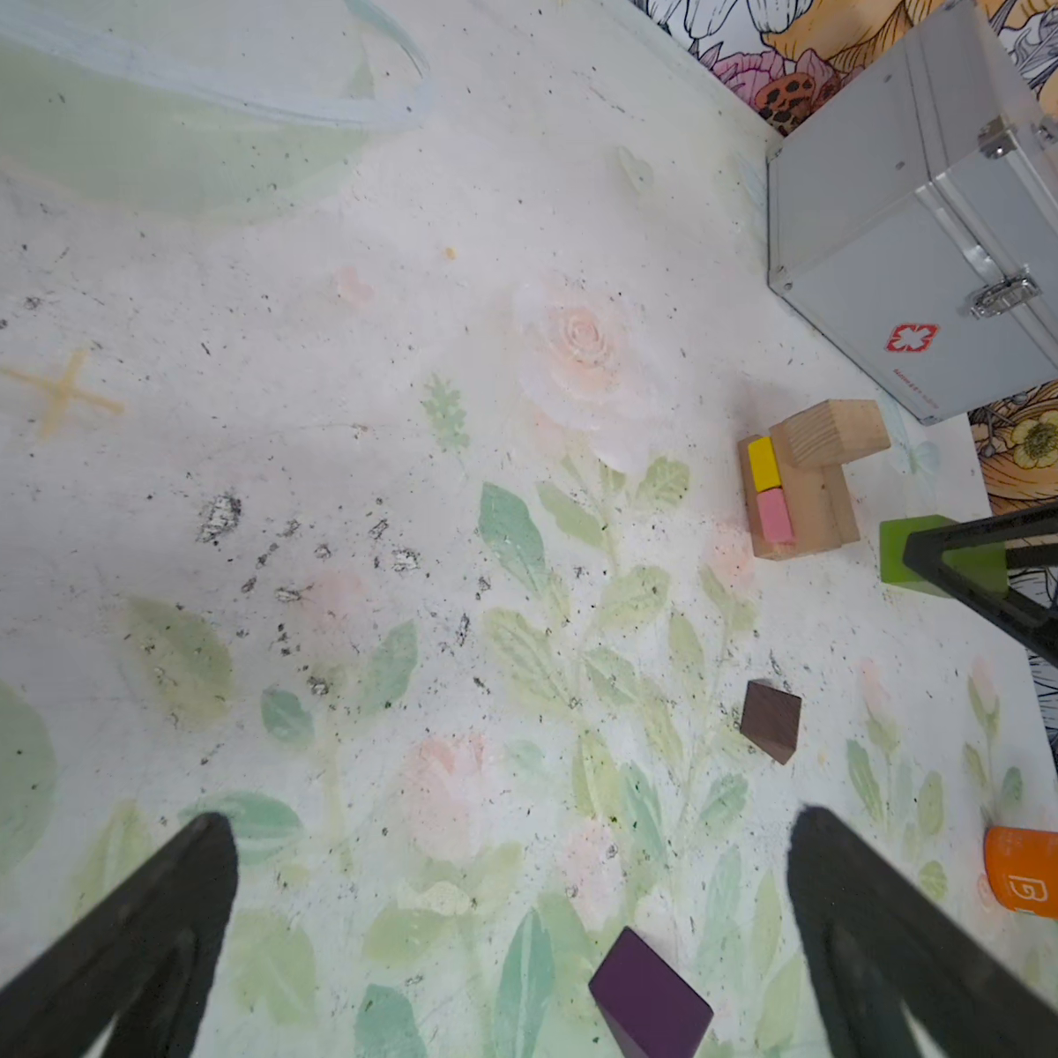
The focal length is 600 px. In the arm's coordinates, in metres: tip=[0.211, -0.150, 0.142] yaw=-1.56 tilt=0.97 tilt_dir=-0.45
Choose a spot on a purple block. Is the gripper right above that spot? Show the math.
Purple block: pixel (649, 1003)
Where the gripper would land: (291, 800)
Offset right in the picture ≈ 0.143 m
Offset up in the picture ≈ -0.075 m
Picture right, in the arm's axes = (cos(yaw), sin(yaw)) = (cos(-1.56), sin(-1.56)) = (0.011, -1.000)
Picture up, in the arm's axes = (-sin(yaw), cos(yaw)) = (1.000, 0.011)
Move = offset right * picture right + offset up * picture up = 0.143 * (0.011, -1.000) + (-0.075) * (1.000, 0.011) = (-0.073, -0.144) m
Target = tip + move = (0.211, -0.150) + (-0.073, -0.144) = (0.138, -0.294) m
Length of the move = sqrt((-0.073)^2 + (-0.144)^2) = 0.161 m
Lined up (within 0.02 m)? 0.161 >= 0.02, so no
